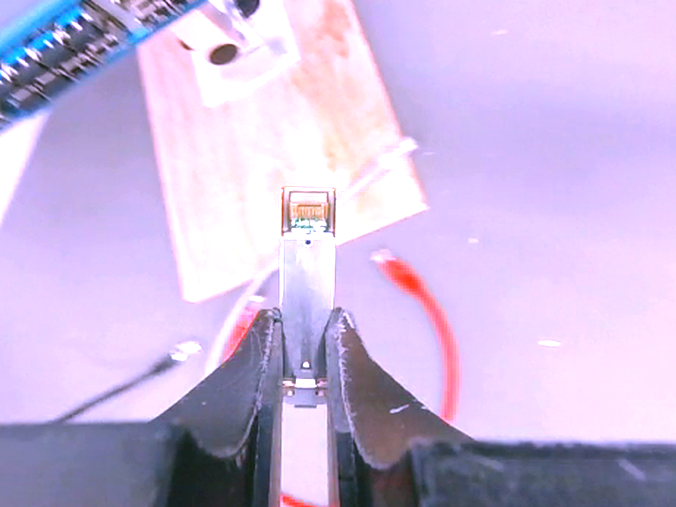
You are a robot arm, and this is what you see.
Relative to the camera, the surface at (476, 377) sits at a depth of 16.3 inches.
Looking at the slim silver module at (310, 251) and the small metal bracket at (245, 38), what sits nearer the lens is the slim silver module.
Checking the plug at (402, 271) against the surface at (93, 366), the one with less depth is the plug at (402, 271).
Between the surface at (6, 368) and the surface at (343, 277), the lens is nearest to the surface at (343, 277).
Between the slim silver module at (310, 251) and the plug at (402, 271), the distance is 12.1 inches.
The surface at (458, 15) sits 18.7 inches from the camera.
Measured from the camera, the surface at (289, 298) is 5.5 inches away.
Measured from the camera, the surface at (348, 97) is 19.1 inches away.
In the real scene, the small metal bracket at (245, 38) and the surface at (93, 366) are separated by 13.4 inches, point to point.
